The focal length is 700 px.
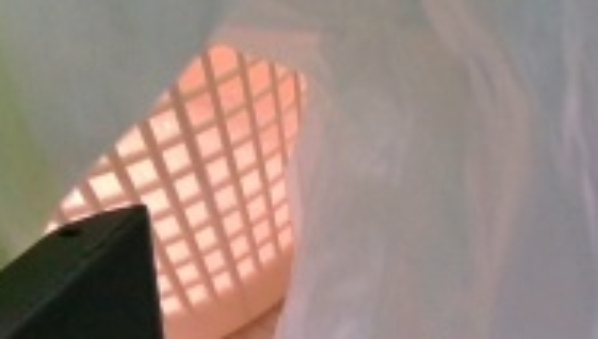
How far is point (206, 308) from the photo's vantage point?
0.258 m

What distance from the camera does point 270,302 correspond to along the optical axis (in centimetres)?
27.4

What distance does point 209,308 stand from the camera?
258 millimetres

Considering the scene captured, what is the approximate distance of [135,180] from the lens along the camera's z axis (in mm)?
209

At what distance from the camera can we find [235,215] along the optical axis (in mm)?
236

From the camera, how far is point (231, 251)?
0.804 feet
